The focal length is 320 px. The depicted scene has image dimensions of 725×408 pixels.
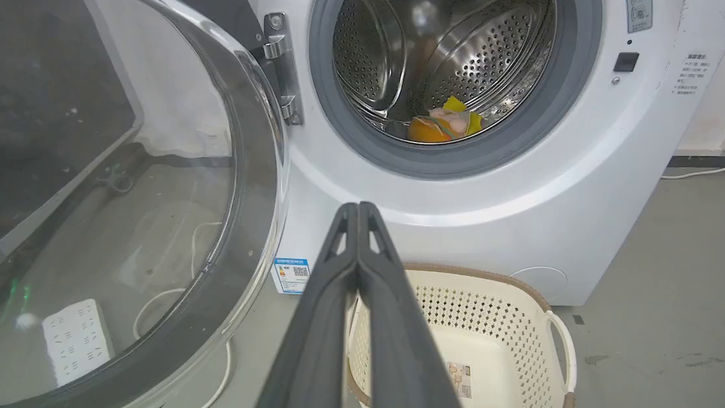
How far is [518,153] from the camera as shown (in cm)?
44.6

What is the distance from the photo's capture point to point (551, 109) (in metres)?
0.403

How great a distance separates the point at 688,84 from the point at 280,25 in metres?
0.481

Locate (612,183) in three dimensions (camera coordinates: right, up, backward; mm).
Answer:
(349, 28, -439)

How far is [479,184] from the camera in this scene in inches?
19.06

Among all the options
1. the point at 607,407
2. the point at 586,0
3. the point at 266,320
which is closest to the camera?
the point at 586,0

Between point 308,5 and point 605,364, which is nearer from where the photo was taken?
point 308,5

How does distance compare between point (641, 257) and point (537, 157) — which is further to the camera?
point (641, 257)

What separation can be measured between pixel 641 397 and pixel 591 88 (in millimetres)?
513

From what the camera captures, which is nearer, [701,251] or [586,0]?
[586,0]

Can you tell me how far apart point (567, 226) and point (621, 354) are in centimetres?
29.2

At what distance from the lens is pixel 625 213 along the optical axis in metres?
0.468

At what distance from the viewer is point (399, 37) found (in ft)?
2.324

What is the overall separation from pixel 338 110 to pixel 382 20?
1.260ft

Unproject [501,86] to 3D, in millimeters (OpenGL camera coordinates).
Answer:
(297, 251, -673)

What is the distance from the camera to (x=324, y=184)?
500 mm

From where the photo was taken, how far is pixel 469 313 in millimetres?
594

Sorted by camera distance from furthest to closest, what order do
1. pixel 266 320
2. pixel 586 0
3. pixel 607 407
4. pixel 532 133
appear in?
pixel 266 320
pixel 607 407
pixel 532 133
pixel 586 0

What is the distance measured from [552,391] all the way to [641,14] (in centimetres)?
47.1

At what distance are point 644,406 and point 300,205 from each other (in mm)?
647

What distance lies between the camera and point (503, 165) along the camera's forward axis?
462 millimetres

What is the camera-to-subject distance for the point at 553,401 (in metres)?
0.413

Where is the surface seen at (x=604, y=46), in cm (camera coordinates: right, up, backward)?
(27.8, 18.1, -35.2)
